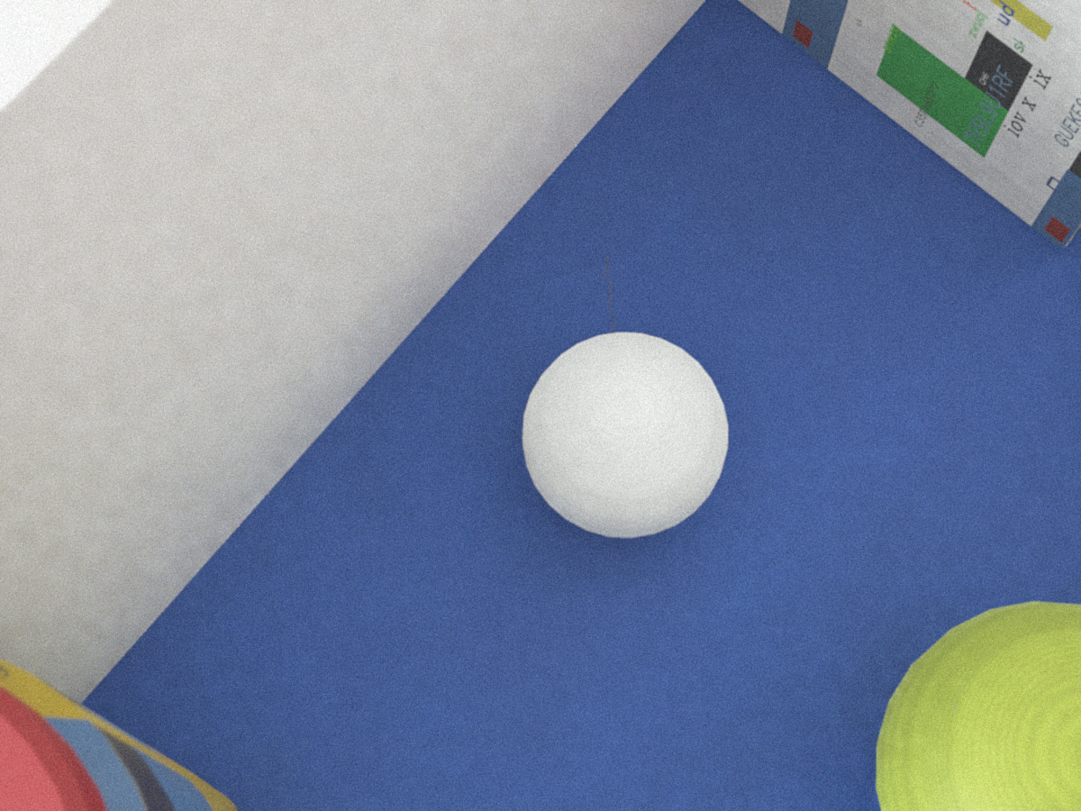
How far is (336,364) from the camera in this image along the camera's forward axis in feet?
1.11

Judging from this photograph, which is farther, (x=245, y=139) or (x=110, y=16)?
(x=245, y=139)

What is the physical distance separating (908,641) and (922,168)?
104 millimetres

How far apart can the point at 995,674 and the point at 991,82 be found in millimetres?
121

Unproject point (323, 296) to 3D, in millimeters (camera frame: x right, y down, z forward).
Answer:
(-39, -19, 310)

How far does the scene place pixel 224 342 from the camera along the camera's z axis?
0.937ft

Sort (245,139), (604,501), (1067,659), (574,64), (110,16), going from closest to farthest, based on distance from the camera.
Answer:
(110,16) < (245,139) < (1067,659) < (604,501) < (574,64)

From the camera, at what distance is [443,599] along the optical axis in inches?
13.64

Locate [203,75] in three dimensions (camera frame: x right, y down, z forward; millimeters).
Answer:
(-44, -43, 224)

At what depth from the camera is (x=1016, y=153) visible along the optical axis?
35.5 centimetres

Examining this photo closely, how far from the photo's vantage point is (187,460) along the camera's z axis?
30.5 cm

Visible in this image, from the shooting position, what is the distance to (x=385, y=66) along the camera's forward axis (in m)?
0.27

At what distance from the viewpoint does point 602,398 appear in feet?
1.04

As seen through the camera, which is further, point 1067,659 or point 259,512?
point 259,512

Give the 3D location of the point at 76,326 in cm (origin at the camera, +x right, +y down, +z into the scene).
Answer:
(-6.4, -1.1, 23.8)

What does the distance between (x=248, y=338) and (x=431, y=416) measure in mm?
73

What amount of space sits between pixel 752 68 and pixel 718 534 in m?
0.11

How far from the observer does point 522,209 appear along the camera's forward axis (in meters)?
0.37

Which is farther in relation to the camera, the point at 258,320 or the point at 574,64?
the point at 574,64

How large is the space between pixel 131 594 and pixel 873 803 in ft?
0.48

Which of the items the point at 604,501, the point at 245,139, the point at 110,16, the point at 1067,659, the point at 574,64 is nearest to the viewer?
the point at 110,16

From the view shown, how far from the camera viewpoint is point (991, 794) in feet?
0.93

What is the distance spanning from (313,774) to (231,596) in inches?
1.55
